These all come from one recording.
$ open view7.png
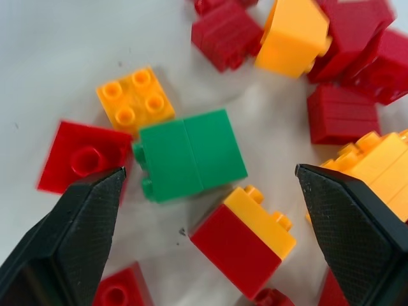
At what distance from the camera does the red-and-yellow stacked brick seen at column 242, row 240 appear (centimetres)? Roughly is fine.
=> 10 cm
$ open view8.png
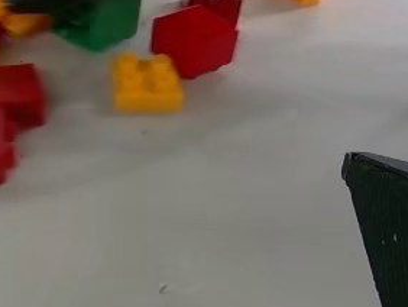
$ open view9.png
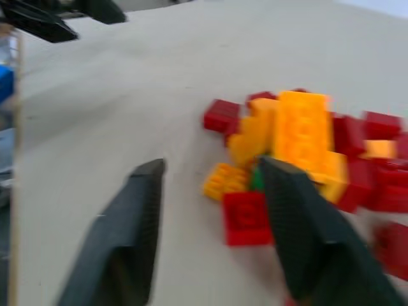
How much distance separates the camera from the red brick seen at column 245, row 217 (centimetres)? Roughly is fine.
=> 15 cm
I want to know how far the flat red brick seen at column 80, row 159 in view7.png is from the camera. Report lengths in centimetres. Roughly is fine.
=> 10 cm
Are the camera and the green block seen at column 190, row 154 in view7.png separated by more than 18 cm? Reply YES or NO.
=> NO
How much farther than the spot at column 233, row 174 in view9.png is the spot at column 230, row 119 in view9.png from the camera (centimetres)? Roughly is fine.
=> 5 cm
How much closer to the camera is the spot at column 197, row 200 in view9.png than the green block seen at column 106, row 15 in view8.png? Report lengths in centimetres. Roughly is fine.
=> 7 cm
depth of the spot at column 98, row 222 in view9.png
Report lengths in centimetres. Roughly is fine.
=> 6 cm
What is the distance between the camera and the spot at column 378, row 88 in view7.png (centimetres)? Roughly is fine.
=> 14 cm
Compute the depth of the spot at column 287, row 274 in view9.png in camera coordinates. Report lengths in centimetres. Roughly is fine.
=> 8 cm
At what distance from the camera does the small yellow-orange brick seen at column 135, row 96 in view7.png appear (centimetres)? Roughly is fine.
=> 12 cm
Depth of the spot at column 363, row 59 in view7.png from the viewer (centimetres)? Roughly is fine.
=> 13 cm
